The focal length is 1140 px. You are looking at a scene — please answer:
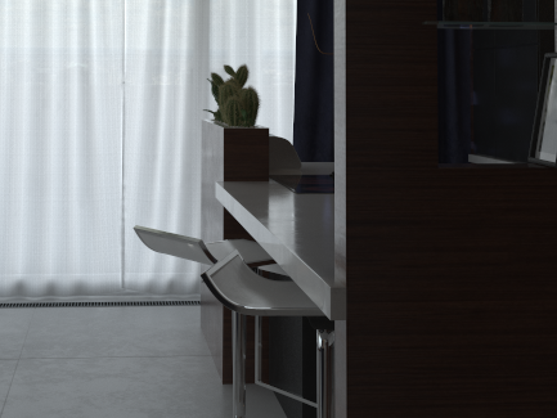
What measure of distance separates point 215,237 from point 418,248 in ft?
8.48

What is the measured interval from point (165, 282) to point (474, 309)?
408 cm

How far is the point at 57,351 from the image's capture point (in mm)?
4936

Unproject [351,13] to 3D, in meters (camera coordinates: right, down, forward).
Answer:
(0.14, -0.36, 2.12)

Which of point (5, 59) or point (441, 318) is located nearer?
point (441, 318)

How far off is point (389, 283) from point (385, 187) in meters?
0.18

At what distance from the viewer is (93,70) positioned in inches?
237

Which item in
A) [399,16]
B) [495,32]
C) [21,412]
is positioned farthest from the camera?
[495,32]

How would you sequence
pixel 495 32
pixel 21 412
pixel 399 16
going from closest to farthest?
pixel 399 16 < pixel 21 412 < pixel 495 32

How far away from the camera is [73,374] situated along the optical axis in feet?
15.0

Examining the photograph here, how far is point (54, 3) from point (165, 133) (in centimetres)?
92

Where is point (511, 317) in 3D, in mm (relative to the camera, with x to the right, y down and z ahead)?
(434, 196, 2229)

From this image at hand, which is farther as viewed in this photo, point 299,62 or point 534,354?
point 299,62

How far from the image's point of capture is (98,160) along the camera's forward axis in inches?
239

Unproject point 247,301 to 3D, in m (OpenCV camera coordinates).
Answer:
(-0.07, 0.21, 2.69)

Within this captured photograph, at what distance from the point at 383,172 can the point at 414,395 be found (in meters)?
0.41

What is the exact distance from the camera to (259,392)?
436 cm

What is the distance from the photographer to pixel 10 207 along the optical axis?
236 inches

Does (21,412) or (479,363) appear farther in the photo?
(21,412)

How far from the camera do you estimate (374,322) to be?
7.19 feet

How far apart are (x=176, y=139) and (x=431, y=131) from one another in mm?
4041

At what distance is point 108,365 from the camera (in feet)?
15.5

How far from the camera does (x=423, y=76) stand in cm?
216
